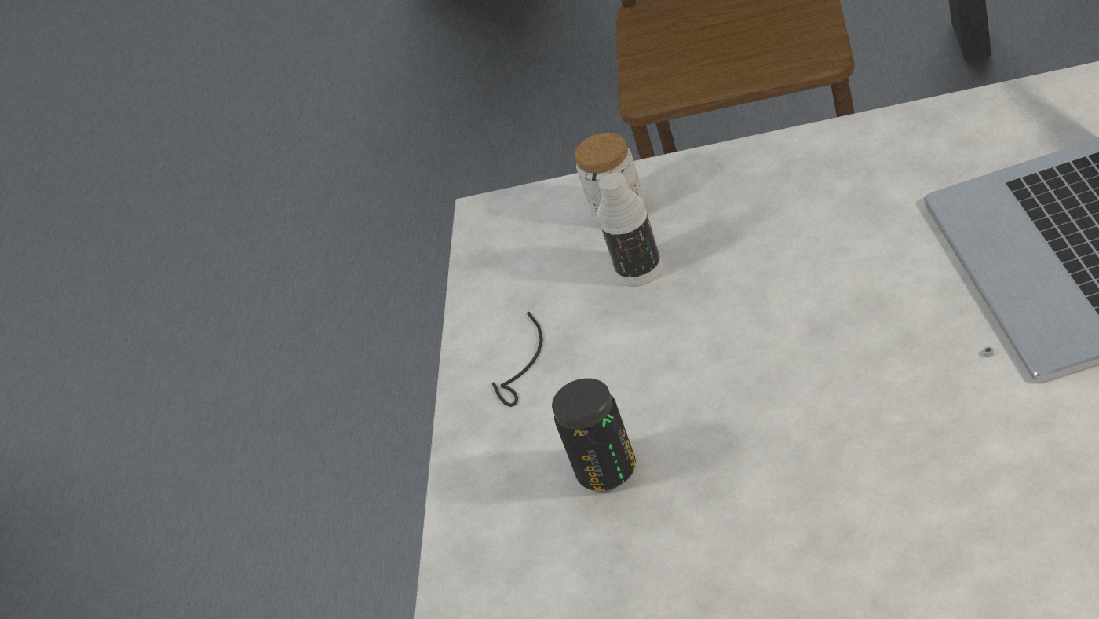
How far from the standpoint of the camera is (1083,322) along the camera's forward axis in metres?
1.563

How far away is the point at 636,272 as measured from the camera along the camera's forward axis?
1.793m

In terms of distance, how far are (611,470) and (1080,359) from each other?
1.541 feet

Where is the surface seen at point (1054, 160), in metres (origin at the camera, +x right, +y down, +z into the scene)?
(0.563, -0.166, 1.753)

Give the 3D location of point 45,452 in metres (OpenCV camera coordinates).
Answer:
(-1.087, 0.309, 3.394)

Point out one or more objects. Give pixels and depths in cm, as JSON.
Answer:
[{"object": "jar", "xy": [593, 434], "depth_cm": 152.8}]

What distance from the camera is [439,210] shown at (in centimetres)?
366.1

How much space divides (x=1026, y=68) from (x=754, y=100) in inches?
35.14

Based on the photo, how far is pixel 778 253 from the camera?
1.783 metres

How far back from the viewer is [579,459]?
155.6 cm

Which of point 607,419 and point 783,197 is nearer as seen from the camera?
point 607,419

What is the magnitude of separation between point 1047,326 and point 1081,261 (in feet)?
0.326

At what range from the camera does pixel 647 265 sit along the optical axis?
1791 millimetres

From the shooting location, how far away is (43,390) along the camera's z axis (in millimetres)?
3564

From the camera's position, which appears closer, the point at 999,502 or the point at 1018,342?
the point at 999,502

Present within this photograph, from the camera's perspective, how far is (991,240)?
168.6 centimetres

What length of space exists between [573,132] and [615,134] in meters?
1.890

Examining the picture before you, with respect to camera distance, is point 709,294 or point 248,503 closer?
point 709,294
